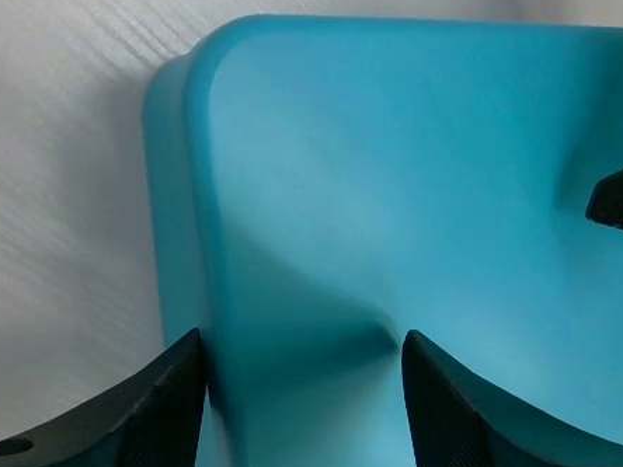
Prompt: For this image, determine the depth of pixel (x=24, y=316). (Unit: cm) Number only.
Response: 16.1

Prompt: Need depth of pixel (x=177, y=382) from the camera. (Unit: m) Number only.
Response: 0.114

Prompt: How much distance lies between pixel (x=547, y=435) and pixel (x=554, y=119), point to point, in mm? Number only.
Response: 121

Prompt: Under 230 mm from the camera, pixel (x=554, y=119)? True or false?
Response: true

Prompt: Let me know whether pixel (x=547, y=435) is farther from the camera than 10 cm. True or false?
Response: false

